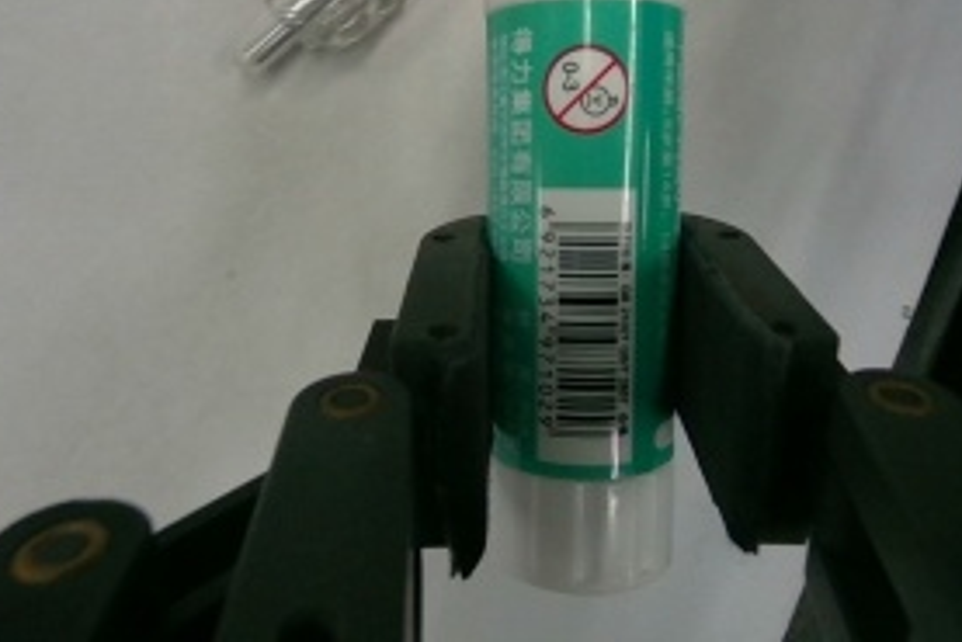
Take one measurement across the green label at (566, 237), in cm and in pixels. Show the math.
Real size ≈ 1.9 cm
Opposite edges: (491, 237), (675, 237)
Size in pixels = 675 − 491 = 184 px
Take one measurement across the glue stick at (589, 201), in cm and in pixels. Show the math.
Real size ≈ 1.9 cm
Opposite edges: (491, 201), (675, 201)
Size in pixels = 675 − 491 = 184 px
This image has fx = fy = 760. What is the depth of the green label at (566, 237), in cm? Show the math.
Depth = focal length × real size ÷ size in pixels = 760 × 1.9 ÷ 184 = 7.8 cm
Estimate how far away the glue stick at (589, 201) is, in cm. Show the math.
Depth = focal length × real size ÷ size in pixels = 760 × 1.9 ÷ 184 = 7.8 cm
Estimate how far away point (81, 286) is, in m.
0.136
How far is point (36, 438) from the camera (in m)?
0.134
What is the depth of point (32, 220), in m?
0.134
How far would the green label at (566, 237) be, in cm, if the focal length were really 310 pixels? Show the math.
Depth = focal length × real size ÷ size in pixels = 310 × 1.9 ÷ 184 = 3.2 cm
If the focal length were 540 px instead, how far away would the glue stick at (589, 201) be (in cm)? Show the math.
Depth = focal length × real size ÷ size in pixels = 540 × 1.9 ÷ 184 = 5.6 cm
